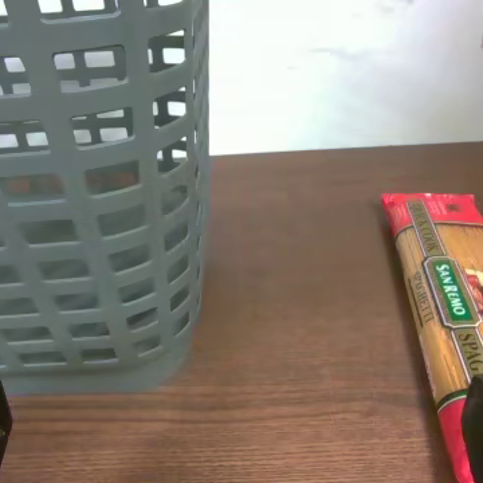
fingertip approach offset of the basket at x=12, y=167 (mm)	97
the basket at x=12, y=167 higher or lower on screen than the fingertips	higher
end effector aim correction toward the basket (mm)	left by 91, then up by 26
